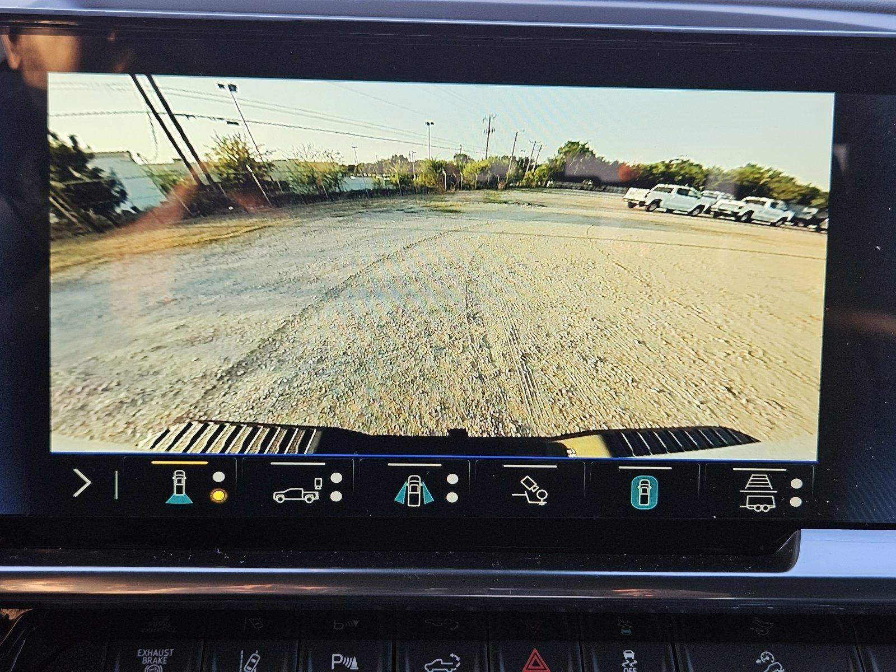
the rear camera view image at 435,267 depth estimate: 360 millimetres
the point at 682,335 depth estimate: 357 millimetres
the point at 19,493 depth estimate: 359 millimetres
